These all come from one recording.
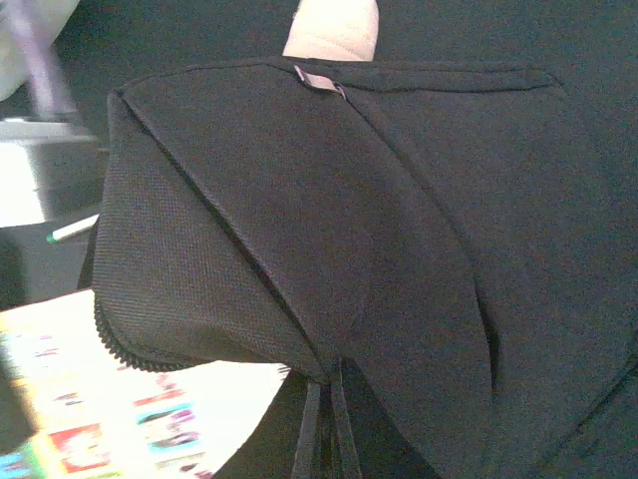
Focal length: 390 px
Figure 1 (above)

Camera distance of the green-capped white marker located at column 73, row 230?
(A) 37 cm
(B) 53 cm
(A)
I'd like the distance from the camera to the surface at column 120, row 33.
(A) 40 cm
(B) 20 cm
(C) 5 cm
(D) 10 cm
(A)
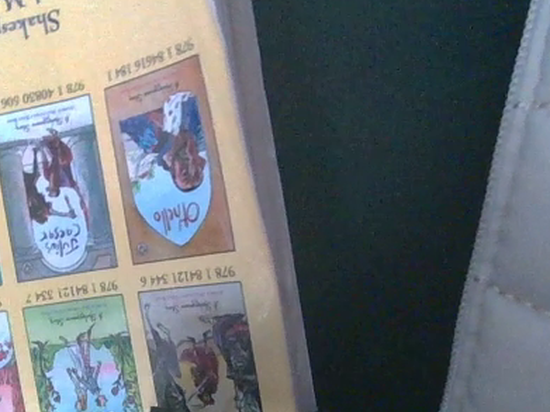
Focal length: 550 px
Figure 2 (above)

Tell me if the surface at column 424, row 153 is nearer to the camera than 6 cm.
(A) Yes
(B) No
(B)
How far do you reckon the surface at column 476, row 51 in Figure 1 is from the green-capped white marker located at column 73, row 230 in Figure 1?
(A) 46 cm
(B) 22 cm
(A)
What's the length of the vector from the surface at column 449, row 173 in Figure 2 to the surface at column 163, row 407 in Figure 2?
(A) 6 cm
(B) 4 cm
(A)
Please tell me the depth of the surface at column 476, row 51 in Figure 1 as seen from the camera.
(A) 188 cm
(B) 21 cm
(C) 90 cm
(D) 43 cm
(D)
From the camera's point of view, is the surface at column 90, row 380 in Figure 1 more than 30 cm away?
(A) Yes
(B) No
(B)
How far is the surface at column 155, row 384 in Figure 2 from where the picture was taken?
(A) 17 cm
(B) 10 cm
(B)
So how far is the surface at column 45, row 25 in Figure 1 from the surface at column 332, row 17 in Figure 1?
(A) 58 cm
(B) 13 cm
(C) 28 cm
(C)
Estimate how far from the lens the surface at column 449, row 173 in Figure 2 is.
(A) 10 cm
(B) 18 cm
(A)
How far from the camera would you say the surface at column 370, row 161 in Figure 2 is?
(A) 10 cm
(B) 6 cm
(A)
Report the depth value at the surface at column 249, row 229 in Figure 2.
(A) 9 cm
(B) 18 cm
(A)
